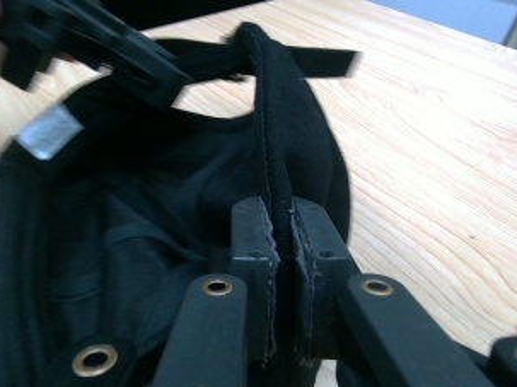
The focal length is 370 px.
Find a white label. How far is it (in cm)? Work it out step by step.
Location: (50, 132)
Edges: (29, 150), (69, 113)
Size in the image = sqrt((69 - 29)^2 + (150 - 113)^2) = 54 px
Actual size ≈ 3.1 cm
Depth = focal length * actual size / size in the image = 370 * 3.1 / 54 = 21.2 cm
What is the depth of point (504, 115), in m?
0.333
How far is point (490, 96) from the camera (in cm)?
35.6
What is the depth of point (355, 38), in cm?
45.2
